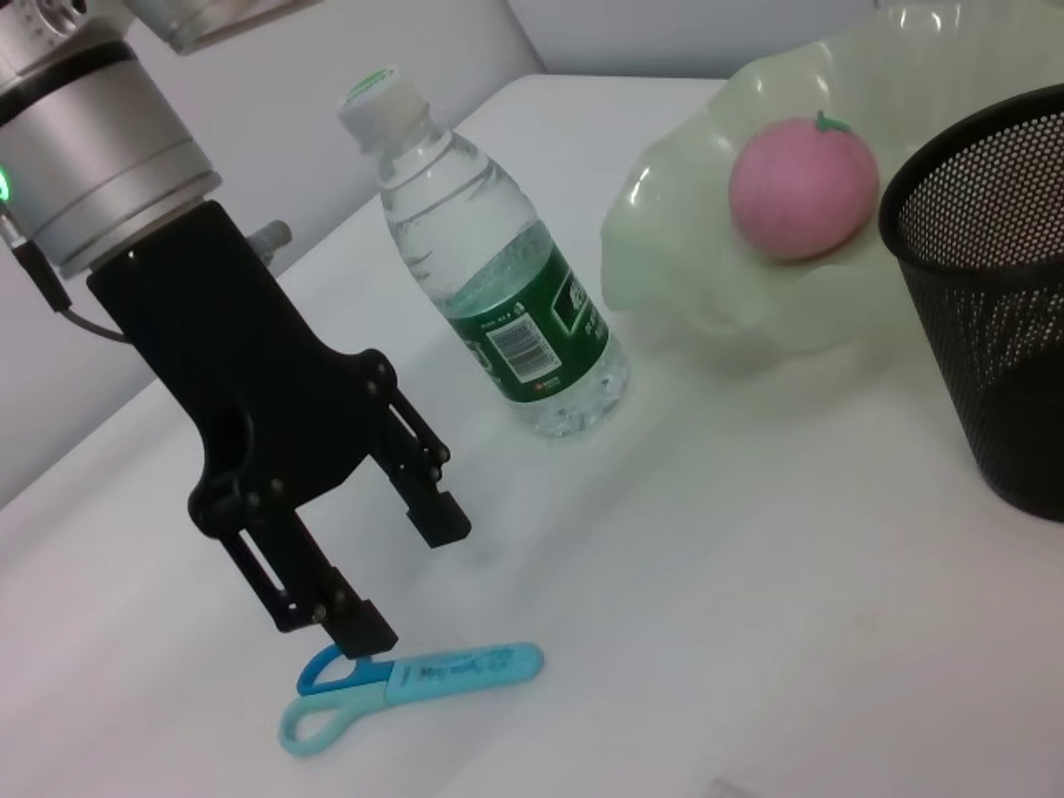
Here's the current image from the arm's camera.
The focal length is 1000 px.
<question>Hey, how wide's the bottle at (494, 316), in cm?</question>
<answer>5.9</answer>
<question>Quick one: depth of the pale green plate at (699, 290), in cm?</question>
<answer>47.5</answer>
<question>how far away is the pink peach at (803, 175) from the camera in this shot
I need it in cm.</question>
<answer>43.8</answer>
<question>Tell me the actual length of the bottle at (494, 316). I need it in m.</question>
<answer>0.180</answer>
